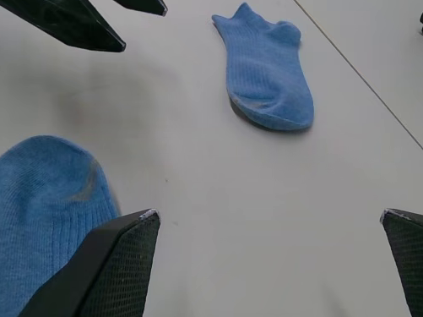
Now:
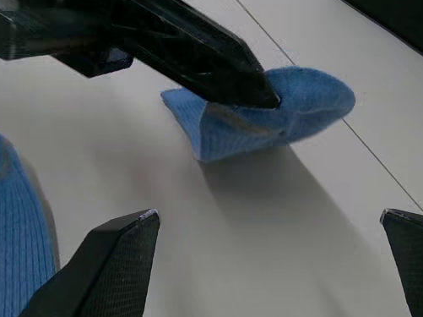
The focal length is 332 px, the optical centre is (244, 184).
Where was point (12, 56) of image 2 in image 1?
moved
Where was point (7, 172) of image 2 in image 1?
[90, 194]
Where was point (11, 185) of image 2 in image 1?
[93, 210]
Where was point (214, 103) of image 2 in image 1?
moved
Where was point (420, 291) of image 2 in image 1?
on the gripper
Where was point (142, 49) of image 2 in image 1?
moved
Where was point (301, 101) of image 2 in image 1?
moved
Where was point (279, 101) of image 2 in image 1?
moved
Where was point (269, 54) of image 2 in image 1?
[355, 90]
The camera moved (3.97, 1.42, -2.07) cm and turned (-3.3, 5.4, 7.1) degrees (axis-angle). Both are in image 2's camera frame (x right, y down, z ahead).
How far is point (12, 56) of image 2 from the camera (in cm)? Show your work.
Same point in image 1: it moved, so can't triangulate
Depth by eye: about 10.1 cm
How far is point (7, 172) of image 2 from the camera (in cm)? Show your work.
Same point in image 1: (90, 194)
Lens distortion: too large to triangulate
Depth by eye: about 19.3 cm
